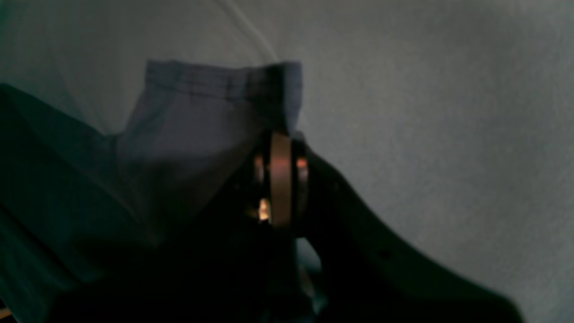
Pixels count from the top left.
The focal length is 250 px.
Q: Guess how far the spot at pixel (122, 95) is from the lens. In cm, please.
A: about 20.2 cm
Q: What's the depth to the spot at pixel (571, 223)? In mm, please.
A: about 113 mm
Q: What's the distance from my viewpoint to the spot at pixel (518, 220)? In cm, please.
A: about 12.0 cm
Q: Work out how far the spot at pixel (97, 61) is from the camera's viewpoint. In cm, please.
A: about 21.1 cm
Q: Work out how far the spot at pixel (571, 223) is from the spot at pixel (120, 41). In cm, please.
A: about 31.5 cm
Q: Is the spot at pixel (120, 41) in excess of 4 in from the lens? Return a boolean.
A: true
